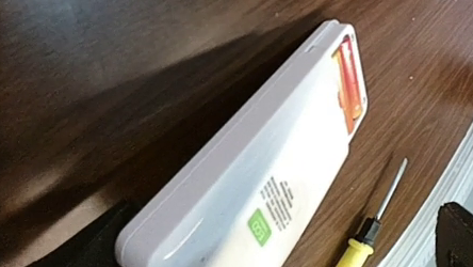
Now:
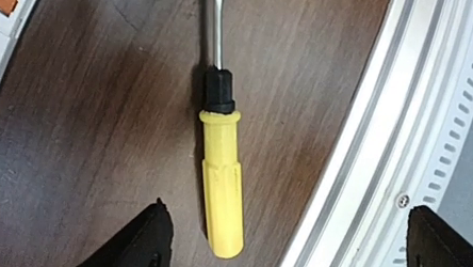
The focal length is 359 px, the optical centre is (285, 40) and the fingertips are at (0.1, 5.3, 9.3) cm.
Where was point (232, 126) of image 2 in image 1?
[364, 254]
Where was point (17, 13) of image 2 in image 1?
[352, 135]
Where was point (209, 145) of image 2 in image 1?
[343, 260]
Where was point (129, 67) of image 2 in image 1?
[342, 197]
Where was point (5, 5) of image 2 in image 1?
[350, 127]
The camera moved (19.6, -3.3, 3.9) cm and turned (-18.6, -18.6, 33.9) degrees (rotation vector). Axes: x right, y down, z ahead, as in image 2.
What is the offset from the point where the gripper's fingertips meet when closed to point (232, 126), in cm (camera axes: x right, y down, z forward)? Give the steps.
In image 1: (364, 254)
Lens distortion: too large to triangulate
Estimated depth ≈ 15.9 cm
Right of the camera = (x − centre x) × depth ÷ focal length = (232 − 285) × 15.9 ÷ 359 = -2.3 cm
Down from the camera = (y − centre y) × depth ÷ focal length = (126 − 40) × 15.9 ÷ 359 = 3.8 cm
Offset = (right, down, depth) − fingertips = (-2.3, 3.8, 15.9) − (0.1, 5.3, 9.3) = (-2.4, -1.5, 6.6) cm
Between the fingers? no
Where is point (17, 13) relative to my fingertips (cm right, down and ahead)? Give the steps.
In image 1: (352, 135)
Lens distortion: too large to triangulate
Estimated depth ≈ 11.6 cm
Right of the camera ≈ -10.7 cm
Down from the camera ≈ -1.1 cm
Offset = (right, down, depth) − fingertips = (-10.7, -1.1, 11.6) − (0.1, 5.3, 9.3) = (-10.8, -6.4, 2.3) cm
Between the fingers? no
